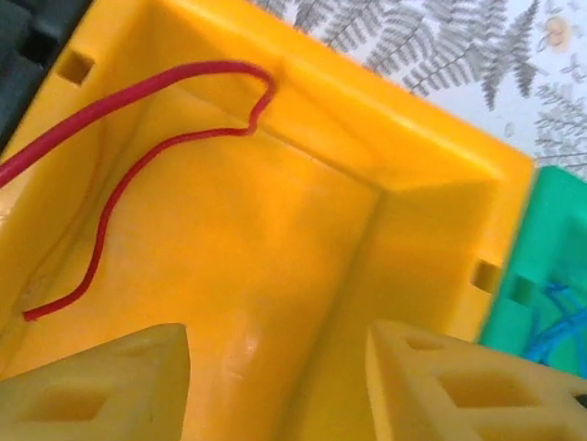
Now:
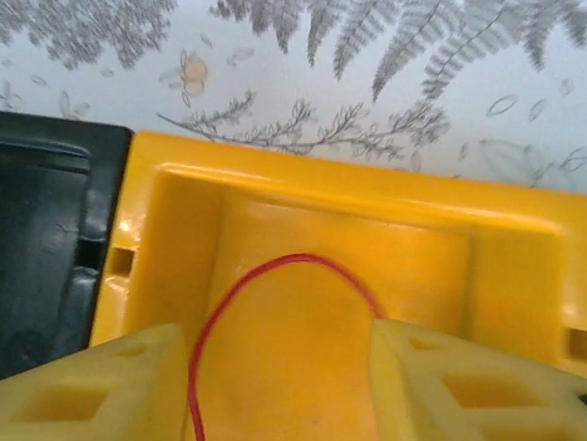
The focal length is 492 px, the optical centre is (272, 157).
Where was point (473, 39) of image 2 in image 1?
[441, 69]
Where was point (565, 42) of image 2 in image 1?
[513, 89]
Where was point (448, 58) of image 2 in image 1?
[418, 82]
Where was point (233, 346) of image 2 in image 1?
hidden
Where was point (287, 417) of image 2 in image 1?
[219, 419]
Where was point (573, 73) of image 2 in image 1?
[516, 119]
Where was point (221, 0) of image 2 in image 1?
out of view
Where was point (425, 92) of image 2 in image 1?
hidden
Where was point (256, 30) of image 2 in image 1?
hidden
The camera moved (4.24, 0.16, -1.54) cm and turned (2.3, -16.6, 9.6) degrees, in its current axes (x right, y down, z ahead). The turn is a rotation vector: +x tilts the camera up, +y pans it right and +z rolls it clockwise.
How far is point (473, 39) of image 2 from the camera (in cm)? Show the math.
In image 1: (441, 69)
Lens distortion: small
Corrected for the turn = (441, 69) rotated by (-2.3, 16.6, -9.6) degrees = (601, 33)
Disparity in x = 601 - 473 = 128 px
Pixels from centre = 601 - 272 = 329 px
Depth = (focal length * move right - pixels from centre * move ahead) / disparity = (492 * 4.24 - 329 * (-1.54)) / 128 = (2086.08 - (-506.66)) / 128 = 2592.74 / 128 = 20.3 cm
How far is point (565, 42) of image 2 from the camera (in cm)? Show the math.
In image 1: (513, 89)
Lens distortion: small
Corrected for the turn = (513, 89) rotated by (-2.3, 16.6, -9.6) degrees = (704, 36)
Disparity in x = 704 - 565 = 139 px
Pixels from centre = 704 - 272 = 432 px
Depth = (focal length * move right - pixels from centre * move ahead) / disparity = (492 * 4.24 - 432 * (-1.54)) / 139 = (2086.08 - (-665.28)) / 139 = 2751.36 / 139 = 19.8 cm
